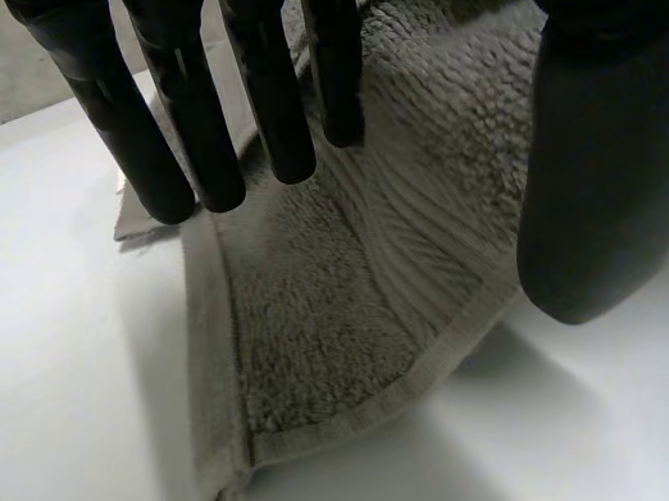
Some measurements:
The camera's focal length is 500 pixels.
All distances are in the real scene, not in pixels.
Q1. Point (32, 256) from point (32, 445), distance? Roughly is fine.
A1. 6 inches

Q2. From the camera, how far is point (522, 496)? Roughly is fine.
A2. 8 inches

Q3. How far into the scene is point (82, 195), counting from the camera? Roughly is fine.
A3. 17 inches

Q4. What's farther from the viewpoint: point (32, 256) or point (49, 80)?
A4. point (49, 80)

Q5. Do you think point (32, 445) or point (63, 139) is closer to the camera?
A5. point (32, 445)

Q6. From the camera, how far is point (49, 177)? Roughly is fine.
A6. 18 inches

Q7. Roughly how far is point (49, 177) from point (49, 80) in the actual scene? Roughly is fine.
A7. 8 inches

